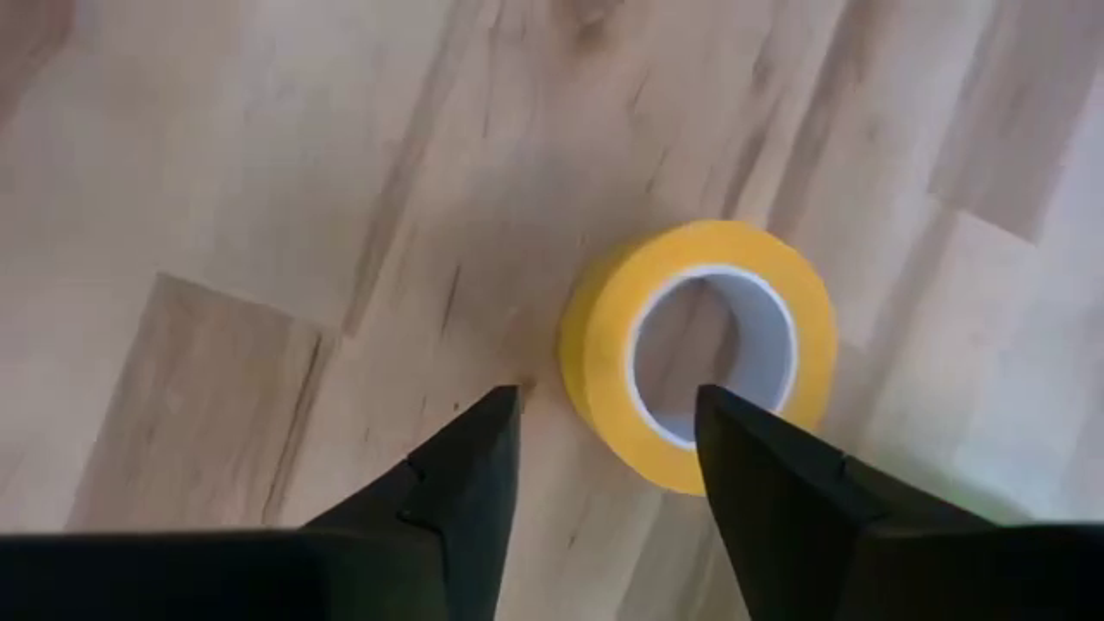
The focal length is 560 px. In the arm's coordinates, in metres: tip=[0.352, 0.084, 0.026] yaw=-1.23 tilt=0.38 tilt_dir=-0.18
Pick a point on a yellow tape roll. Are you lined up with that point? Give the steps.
Yellow tape roll: at (715, 250)
Spot straight below the gripper: (602, 395)
Error right in the picture ≈ 0.025 m
Error up in the picture ≈ 0.031 m
Picture right, in the arm's axes = (cos(yaw), sin(yaw)) = (cos(-1.23), sin(-1.23)) = (0.334, -0.942)
Picture up, in the arm's axes = (-sin(yaw), cos(yaw)) = (0.942, 0.334)
Move = error right × picture right + error up × picture up = 0.025 × (0.334, -0.942) + 0.031 × (0.942, 0.334) = (0.038, -0.013) m
New position = tip + move = (0.352, 0.084) + (0.038, -0.013) = (0.390, 0.071) m
Length of the move = √(0.038² + (-0.013)²) = 0.040 m
Lined up (within 0.02 m)? 0.040 ≥ 0.02, so no
